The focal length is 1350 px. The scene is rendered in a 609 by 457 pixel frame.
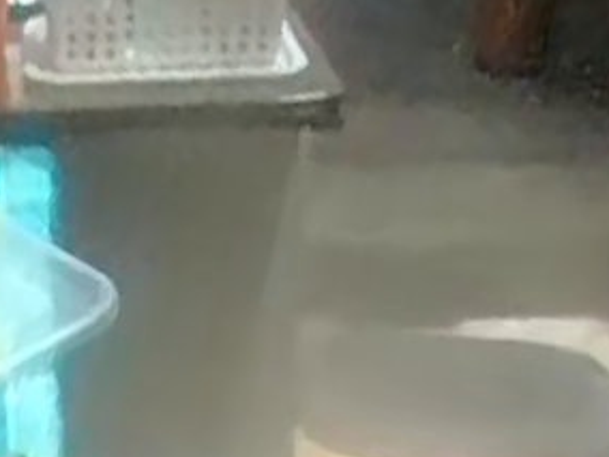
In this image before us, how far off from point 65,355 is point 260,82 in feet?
1.31

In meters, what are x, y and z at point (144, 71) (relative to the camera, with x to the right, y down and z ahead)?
(-0.139, -0.136, 1.169)

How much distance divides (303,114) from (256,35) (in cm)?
11.2

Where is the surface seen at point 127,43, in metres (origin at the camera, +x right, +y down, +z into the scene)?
(-0.150, -0.157, 1.142)

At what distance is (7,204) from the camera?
39.85 inches

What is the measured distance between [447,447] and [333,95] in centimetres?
86.7

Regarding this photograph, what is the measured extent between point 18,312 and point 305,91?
1.288 feet

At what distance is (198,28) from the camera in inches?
44.90

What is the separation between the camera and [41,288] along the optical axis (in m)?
0.90

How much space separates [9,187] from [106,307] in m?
0.22

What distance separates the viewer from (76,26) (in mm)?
1132

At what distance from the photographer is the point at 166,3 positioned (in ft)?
3.64

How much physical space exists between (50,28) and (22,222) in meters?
0.24

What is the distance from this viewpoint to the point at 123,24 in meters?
1.13

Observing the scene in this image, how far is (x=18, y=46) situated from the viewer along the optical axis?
1201mm

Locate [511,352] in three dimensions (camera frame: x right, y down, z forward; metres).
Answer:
(0.270, 0.164, 1.828)

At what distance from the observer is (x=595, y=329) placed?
6.962ft

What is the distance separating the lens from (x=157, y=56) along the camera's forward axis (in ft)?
3.79
